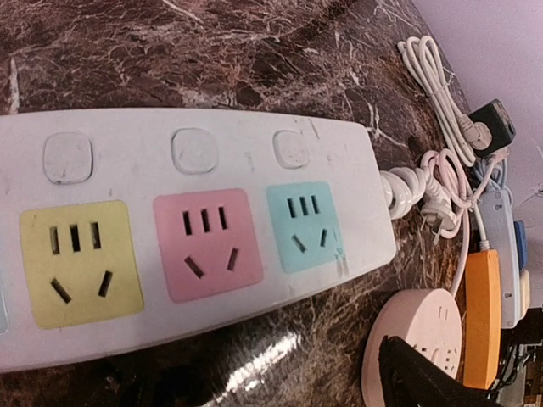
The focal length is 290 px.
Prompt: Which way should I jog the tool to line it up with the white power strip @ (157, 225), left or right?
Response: Left, judging by the image.

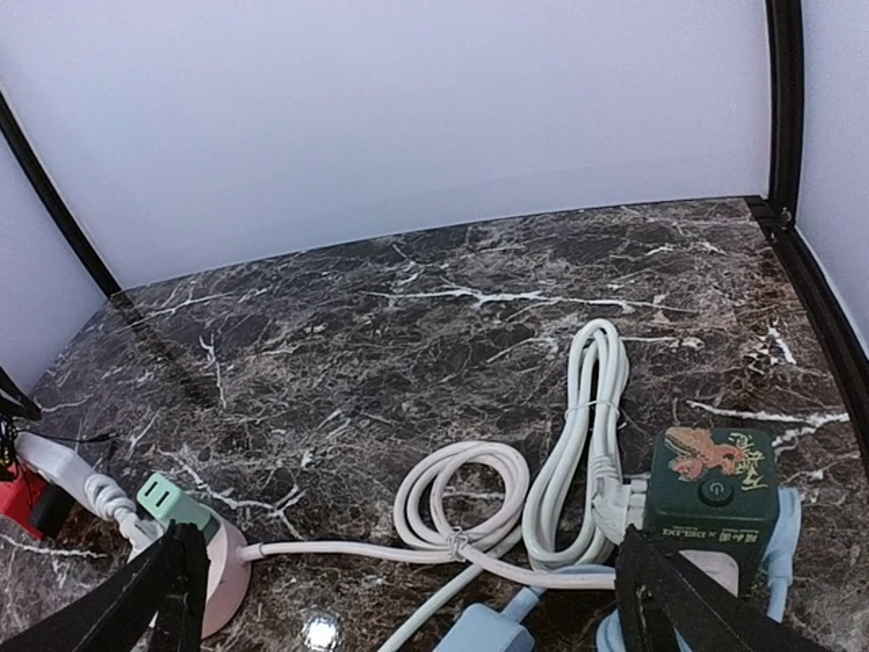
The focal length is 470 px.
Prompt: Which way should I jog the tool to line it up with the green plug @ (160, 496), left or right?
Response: Left, judging by the image.

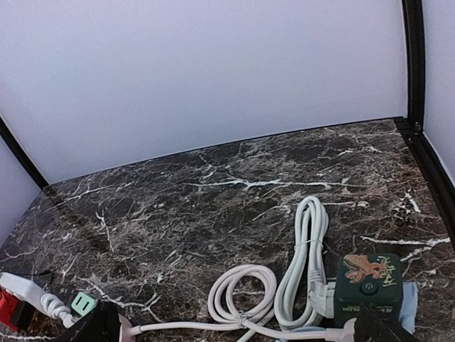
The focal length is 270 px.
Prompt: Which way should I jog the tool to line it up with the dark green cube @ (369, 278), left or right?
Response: Right, judging by the image.

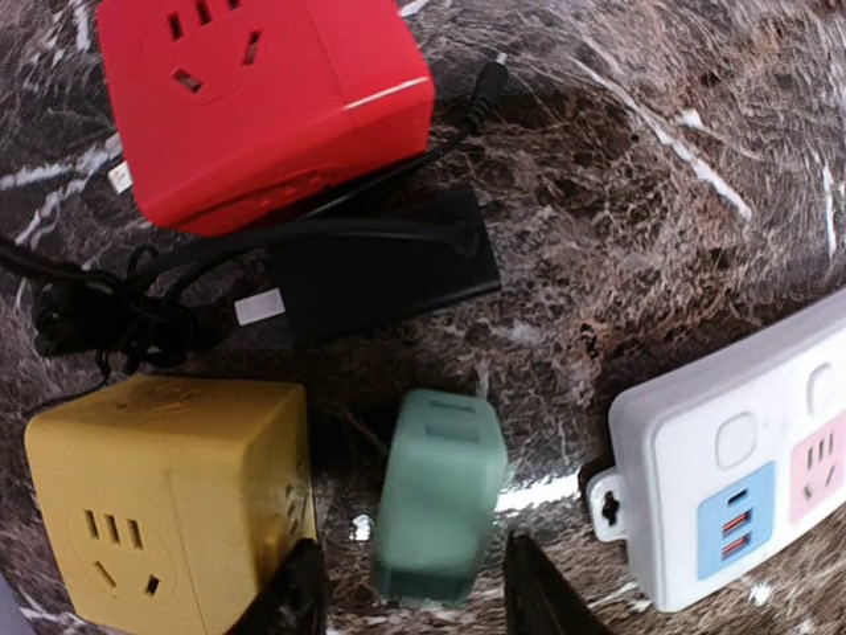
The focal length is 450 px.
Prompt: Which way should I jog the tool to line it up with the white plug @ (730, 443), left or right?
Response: Right, judging by the image.

